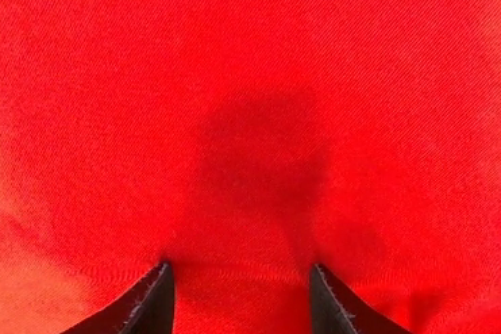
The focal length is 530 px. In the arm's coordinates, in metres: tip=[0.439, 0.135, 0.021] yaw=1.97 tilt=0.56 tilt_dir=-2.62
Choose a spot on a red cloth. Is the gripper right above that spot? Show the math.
Red cloth: at (411, 92)
Going straight down, the gripper lands at: (240, 272)
Error right in the picture ≈ 0.042 m
Error up in the picture ≈ 0.052 m
Picture right, in the arm's axes = (cos(yaw), sin(yaw)) = (cos(1.97), sin(1.97)) = (-0.389, 0.921)
Picture up, in the arm's axes = (-sin(yaw), cos(yaw)) = (-0.921, -0.389)
Move = error right * picture right + error up * picture up = 0.042 * (-0.389, 0.921) + 0.052 * (-0.921, -0.389) = (-0.064, 0.018) m
Target = tip + move = (0.439, 0.135) + (-0.064, 0.018) = (0.375, 0.153) m
Distance to move = sqrt((-0.064)^2 + 0.018^2) = 0.066 m
Lined up (within 0.02 m)? 0.066 >= 0.02, so no
